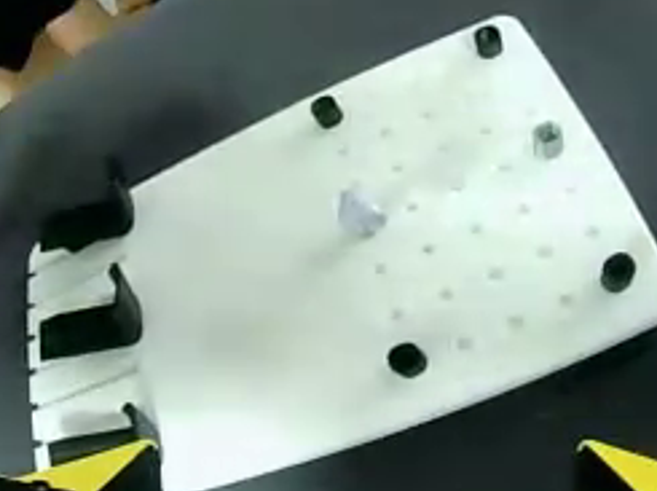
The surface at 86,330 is 29mm above the work surface.
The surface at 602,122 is 0mm above the work surface.
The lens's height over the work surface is 202mm.
